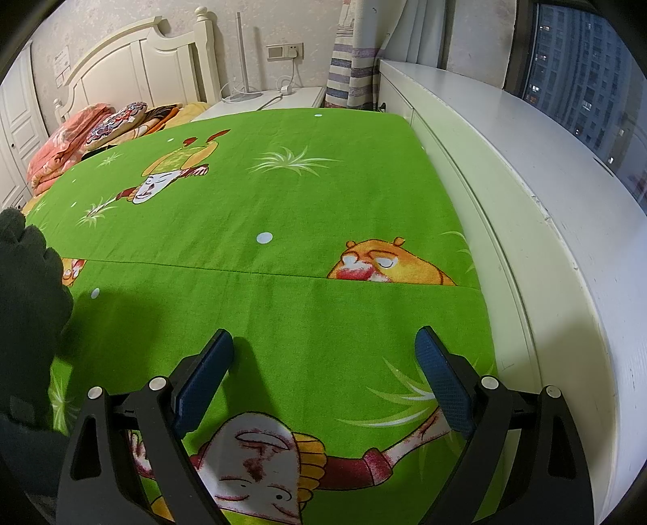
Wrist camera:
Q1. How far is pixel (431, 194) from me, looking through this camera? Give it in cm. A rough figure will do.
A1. 18

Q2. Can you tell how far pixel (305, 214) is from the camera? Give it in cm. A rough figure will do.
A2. 17

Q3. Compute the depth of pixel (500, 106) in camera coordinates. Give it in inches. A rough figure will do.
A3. 9

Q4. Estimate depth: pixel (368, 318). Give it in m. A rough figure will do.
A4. 0.12

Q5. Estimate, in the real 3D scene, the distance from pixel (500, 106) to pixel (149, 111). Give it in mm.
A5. 1412

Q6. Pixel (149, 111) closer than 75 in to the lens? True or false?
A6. true

